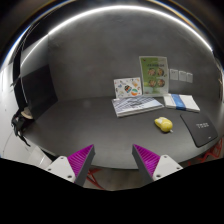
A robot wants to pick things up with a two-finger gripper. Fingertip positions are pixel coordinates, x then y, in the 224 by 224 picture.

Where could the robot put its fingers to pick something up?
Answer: [[159, 131], [172, 125]]

